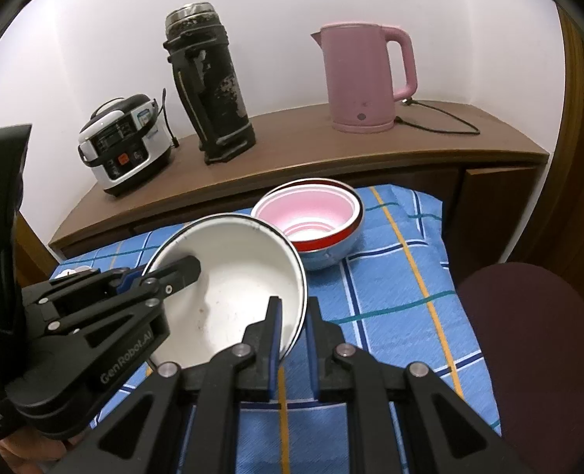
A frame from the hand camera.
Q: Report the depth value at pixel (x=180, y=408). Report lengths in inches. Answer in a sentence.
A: The distance from the camera to pixel (x=180, y=408) is 2.2 inches.
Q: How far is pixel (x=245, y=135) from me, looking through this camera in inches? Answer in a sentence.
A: Pixel (x=245, y=135) has a depth from the camera of 17.2 inches.
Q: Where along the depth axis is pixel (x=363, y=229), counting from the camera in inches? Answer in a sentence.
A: Pixel (x=363, y=229) is at a depth of 12.0 inches.
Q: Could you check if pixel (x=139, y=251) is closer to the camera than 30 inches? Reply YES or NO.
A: YES
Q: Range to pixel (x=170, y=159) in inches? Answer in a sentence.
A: Pixel (x=170, y=159) sits 21.3 inches from the camera.
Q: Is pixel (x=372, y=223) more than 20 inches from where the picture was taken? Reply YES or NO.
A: NO
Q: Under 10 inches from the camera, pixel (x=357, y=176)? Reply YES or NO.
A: NO
